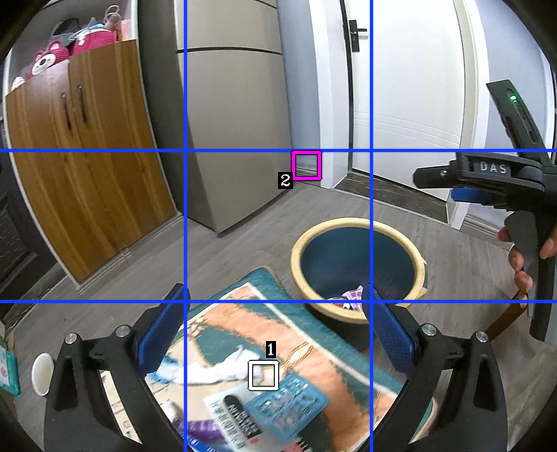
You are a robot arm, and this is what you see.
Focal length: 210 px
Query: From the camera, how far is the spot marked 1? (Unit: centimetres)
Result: 24.7
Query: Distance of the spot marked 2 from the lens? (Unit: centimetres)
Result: 119.0
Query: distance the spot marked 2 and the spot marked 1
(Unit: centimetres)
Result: 111.7
